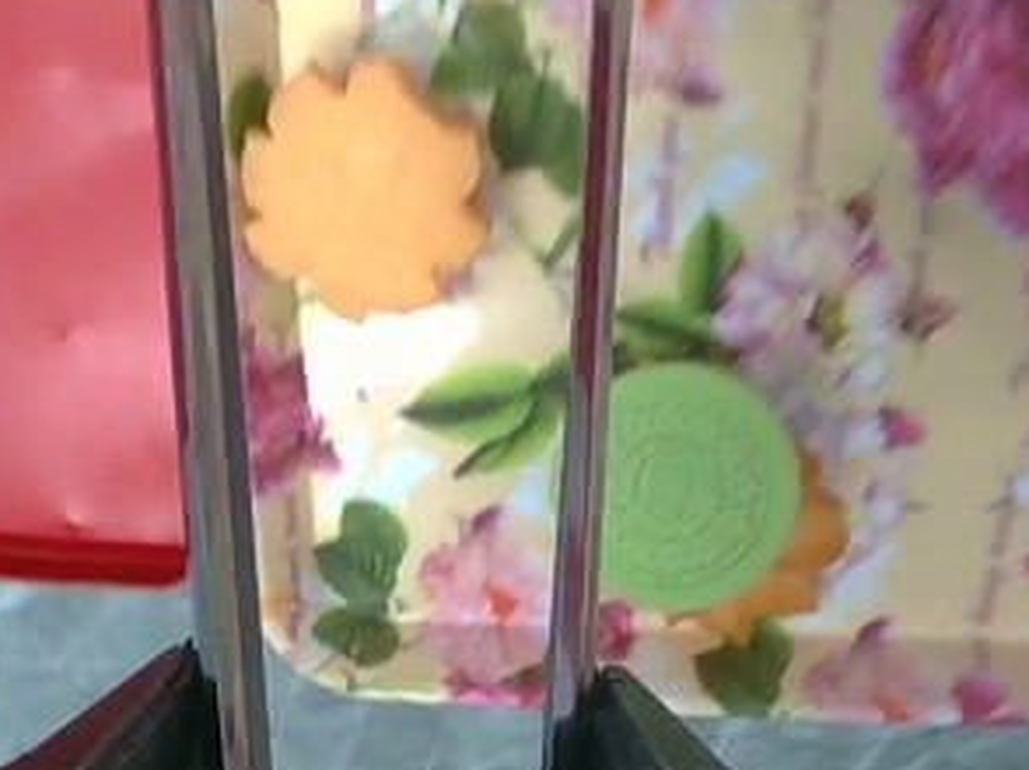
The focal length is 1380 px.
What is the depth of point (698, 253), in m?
0.240
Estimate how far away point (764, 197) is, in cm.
23.5
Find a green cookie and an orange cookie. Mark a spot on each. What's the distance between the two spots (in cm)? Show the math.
Green cookie: at (705, 463), depth ≈ 24.0 cm
Orange cookie: at (362, 180), depth ≈ 22.9 cm
Difference across the image ≈ 7.6 cm
Depth difference = 24.0 − 22.9 = 1.1 cm
Total distance = √(difference across the image² + depth difference²) = √(7.6² + 1.1²) = 7.7 cm
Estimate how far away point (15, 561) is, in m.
0.284
